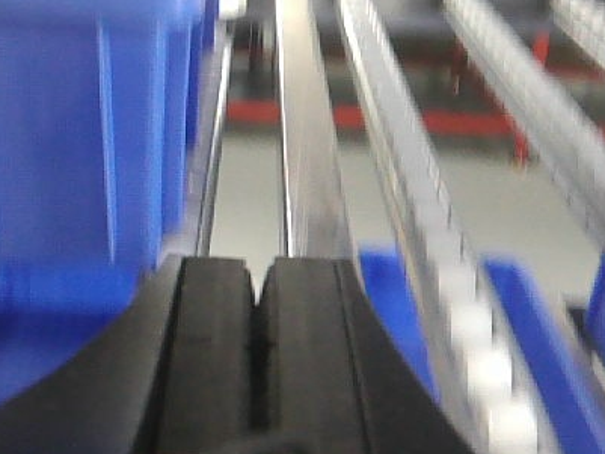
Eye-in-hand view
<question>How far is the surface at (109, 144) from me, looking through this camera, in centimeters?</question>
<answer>36 cm from the camera.</answer>
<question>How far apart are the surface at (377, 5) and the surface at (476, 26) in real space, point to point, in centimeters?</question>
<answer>Just about 20 cm.</answer>
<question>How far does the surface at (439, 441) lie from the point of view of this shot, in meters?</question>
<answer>About 0.08 m.</answer>
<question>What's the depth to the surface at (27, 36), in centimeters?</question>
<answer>It's 32 cm away.</answer>
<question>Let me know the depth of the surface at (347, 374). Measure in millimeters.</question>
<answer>Approximately 90 mm.</answer>
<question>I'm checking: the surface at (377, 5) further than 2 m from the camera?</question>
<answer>No.</answer>
